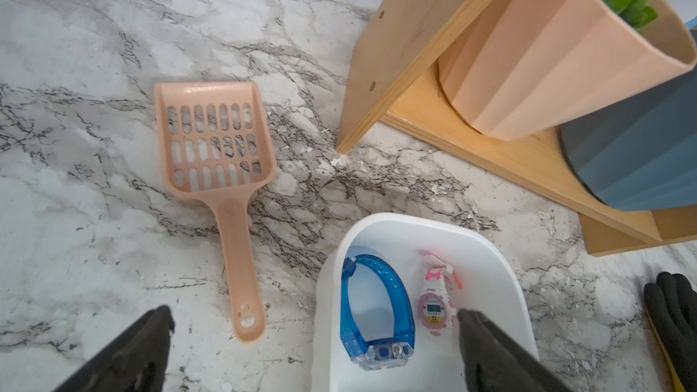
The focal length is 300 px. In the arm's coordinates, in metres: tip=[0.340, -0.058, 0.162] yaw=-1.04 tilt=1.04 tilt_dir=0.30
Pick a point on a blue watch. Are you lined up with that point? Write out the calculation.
Blue watch: pixel (381, 353)
Spot straight below the gripper: (242, 333)
Offset right in the picture ≈ 0.093 m
Offset up in the picture ≈ -0.010 m
Picture right, in the arm's axes = (cos(yaw), sin(yaw)) = (cos(-1.04), sin(-1.04)) = (0.506, -0.862)
Picture up, in the arm's axes = (-sin(yaw), cos(yaw)) = (0.862, 0.506)
Move = offset right · picture right + offset up · picture up = 0.093 · (0.506, -0.862) + (-0.010) · (0.862, 0.506) = (0.038, -0.085) m
New position = tip + move = (0.340, -0.058) + (0.038, -0.085) = (0.378, -0.143) m
Length of the move = √(0.038² + (-0.085)²) = 0.093 m
Lined up (within 0.02 m)? 0.093 ≥ 0.02, so no
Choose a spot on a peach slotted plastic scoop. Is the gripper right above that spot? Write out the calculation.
Peach slotted plastic scoop: pixel (219, 164)
Spot straight below the gripper: (242, 333)
Offset right in the picture ≈ -0.031 m
Offset up in the picture ≈ 0.120 m
Picture right, in the arm's axes = (cos(yaw), sin(yaw)) = (cos(-1.04), sin(-1.04)) = (0.506, -0.862)
Picture up, in the arm's axes = (-sin(yaw), cos(yaw)) = (0.862, 0.506)
Move = offset right · picture right + offset up · picture up = -0.031 · (0.506, -0.862) + 0.120 · (0.862, 0.506) = (0.088, 0.087) m
New position = tip + move = (0.340, -0.058) + (0.088, 0.087) = (0.428, 0.029) m
Length of the move = √(0.088² + 0.087²) = 0.124 m
Lined up (within 0.02 m)? 0.124 ≥ 0.02, so no
